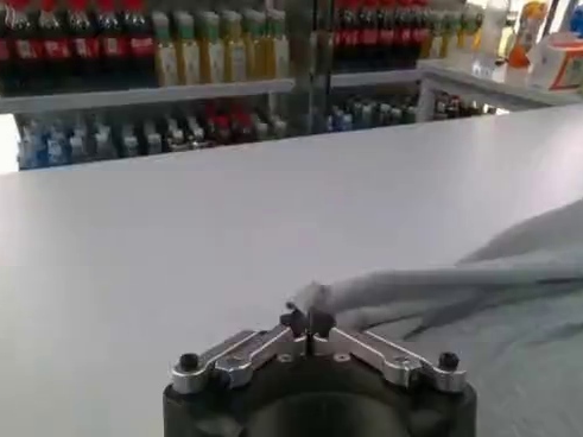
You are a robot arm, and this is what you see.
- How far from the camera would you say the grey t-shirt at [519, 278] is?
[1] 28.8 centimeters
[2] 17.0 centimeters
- 1
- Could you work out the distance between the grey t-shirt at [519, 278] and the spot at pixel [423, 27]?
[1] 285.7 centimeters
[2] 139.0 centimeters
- 2
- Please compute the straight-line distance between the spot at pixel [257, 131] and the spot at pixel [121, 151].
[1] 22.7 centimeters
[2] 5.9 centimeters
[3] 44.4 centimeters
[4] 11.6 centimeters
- 3
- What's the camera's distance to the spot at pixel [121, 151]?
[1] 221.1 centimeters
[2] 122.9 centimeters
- 2
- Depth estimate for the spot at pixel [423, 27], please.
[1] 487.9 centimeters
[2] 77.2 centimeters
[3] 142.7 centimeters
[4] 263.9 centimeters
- 3
